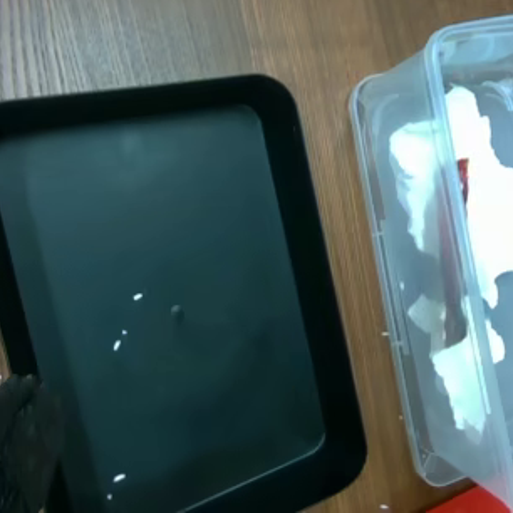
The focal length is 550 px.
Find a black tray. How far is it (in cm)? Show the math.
Position in the image: (160, 295)
Opposite edges: (2, 337), (329, 268)
Apparent size = √((329 − 2)² + (337 − 268)²) = 334 px
Actual size ≈ 19.9 cm
Depth = focal length × actual size ÷ apparent size = 550 × 19.9 ÷ 334 = 32.8 cm
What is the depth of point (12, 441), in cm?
8.2
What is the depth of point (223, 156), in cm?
36.4
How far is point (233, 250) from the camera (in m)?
0.365
